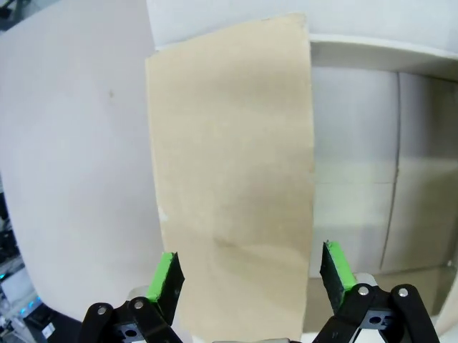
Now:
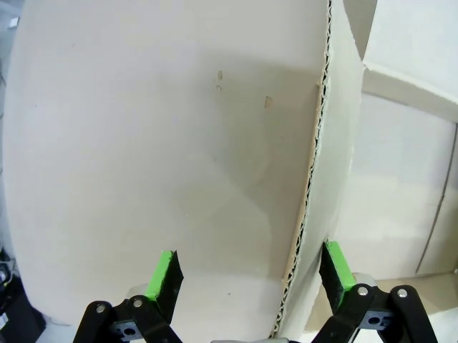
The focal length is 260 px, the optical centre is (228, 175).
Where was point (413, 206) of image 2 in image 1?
[349, 188]
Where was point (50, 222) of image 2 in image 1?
[39, 233]
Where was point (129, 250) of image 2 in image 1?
[88, 250]
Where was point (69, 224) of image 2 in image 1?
[49, 232]
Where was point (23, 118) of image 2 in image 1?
[10, 157]
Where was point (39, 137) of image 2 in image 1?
[21, 169]
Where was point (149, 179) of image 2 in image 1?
[86, 191]
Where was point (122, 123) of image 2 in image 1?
[62, 151]
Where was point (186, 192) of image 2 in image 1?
[111, 198]
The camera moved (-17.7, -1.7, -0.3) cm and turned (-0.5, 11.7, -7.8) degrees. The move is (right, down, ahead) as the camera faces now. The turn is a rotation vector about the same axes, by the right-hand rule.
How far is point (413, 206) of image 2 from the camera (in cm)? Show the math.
In image 1: (349, 188)
Lens distortion: too large to triangulate
Depth ≈ 29.1 cm
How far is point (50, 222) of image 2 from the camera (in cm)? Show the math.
In image 1: (39, 233)
Lens distortion: too large to triangulate
Depth ≈ 30.6 cm
